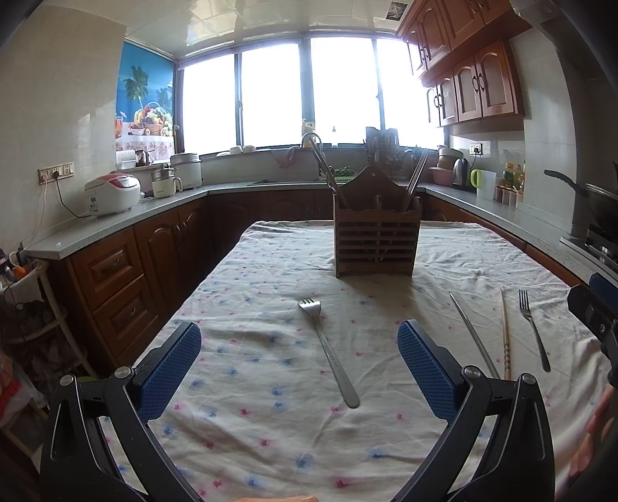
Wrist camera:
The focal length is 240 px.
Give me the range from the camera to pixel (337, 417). It's roughly 16.3 cm from the lens.
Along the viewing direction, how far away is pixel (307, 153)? It's roughly 180.9 cm from the lens.
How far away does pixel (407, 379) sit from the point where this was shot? That's 19.0 cm.
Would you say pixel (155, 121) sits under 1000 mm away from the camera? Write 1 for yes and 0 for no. 0
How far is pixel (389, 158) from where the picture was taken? Close to 157.3 cm.
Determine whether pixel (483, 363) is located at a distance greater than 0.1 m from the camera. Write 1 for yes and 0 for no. 1
